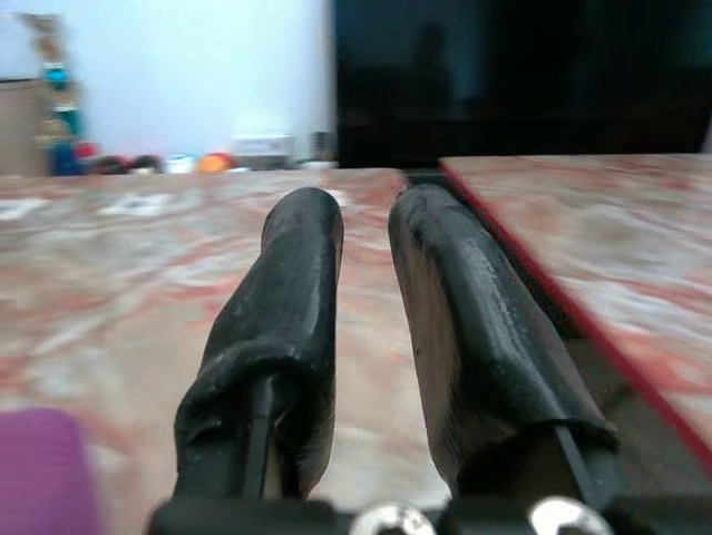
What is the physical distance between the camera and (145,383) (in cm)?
33.1

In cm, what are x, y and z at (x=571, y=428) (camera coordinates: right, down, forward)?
(3.3, 2.5, 6.9)

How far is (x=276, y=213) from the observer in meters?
0.097

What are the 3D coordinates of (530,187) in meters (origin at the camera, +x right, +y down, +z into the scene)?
(0.307, -0.141, 0.783)

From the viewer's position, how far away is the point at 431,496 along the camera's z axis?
246 millimetres

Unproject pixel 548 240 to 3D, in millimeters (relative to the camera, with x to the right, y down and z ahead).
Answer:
(232, -33, 538)

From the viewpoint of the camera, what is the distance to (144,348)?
0.370 metres

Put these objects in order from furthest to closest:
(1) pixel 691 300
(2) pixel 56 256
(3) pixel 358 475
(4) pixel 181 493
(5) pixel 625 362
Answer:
(2) pixel 56 256
(1) pixel 691 300
(5) pixel 625 362
(3) pixel 358 475
(4) pixel 181 493

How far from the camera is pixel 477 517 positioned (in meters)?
0.055

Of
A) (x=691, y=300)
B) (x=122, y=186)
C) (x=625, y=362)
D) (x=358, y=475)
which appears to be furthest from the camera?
(x=122, y=186)

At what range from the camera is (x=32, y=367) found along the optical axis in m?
0.350

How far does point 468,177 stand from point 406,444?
25.12 inches

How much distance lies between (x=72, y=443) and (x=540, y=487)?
0.190 meters

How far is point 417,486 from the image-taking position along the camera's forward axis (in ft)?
0.827

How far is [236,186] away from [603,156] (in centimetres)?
77.2

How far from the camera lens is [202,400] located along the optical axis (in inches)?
2.84

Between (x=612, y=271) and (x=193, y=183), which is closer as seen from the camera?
(x=612, y=271)

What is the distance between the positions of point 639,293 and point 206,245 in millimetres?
482

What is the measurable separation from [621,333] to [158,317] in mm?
405

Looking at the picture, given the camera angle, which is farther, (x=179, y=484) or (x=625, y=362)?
(x=625, y=362)

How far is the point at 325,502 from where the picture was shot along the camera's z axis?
5.6cm

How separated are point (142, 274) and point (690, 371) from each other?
1.687 feet
